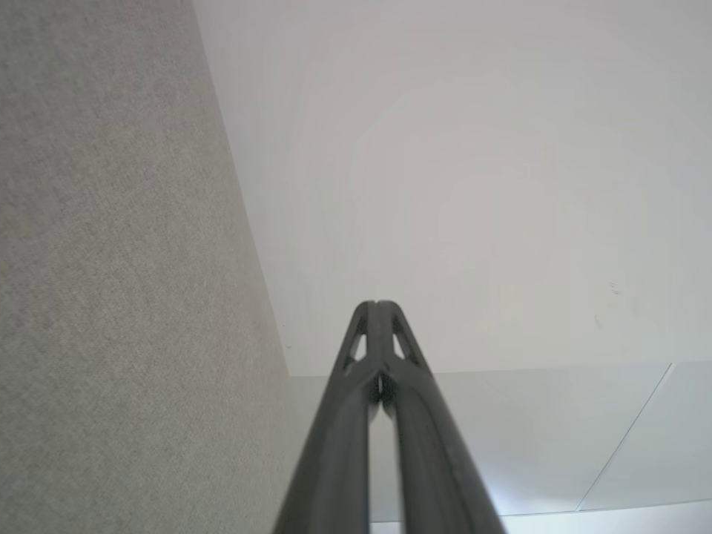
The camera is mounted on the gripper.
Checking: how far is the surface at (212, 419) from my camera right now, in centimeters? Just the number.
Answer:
32.0
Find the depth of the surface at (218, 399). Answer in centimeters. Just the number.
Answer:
33.1
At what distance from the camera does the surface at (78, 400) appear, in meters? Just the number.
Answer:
0.184
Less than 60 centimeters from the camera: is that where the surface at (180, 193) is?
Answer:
yes
